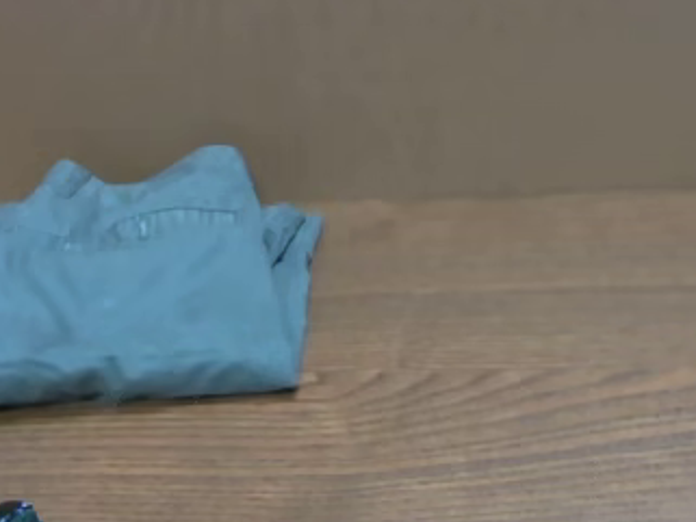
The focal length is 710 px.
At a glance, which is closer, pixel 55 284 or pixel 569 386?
pixel 569 386

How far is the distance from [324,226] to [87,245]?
0.591 ft

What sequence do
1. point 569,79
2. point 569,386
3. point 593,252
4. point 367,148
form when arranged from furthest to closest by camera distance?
point 367,148
point 569,79
point 593,252
point 569,386

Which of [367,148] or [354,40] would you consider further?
[367,148]

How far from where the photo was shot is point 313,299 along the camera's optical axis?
47.8 centimetres

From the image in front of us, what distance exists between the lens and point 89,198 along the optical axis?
56.8 cm

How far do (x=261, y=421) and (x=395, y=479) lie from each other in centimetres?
8.5

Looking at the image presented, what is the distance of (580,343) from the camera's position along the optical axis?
405 mm

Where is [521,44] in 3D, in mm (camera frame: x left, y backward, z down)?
(-132, -536, -164)

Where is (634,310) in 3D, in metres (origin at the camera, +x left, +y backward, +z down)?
(-0.179, -0.429, 0.031)

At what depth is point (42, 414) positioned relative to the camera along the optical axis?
397 millimetres

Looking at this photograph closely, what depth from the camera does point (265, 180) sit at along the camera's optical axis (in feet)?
2.029

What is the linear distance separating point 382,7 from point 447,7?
4.8 cm

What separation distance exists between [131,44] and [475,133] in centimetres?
28.3

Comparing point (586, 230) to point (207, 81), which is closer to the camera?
point (586, 230)

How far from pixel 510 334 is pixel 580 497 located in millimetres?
131

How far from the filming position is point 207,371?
38.3cm

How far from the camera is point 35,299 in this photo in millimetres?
435

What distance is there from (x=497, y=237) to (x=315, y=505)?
28.4 centimetres

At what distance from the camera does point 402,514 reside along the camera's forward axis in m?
0.307

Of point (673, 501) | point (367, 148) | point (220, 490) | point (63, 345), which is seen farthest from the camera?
point (367, 148)

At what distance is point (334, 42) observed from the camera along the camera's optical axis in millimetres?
551

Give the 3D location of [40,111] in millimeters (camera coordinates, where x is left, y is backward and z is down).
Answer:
(259, -612, -126)
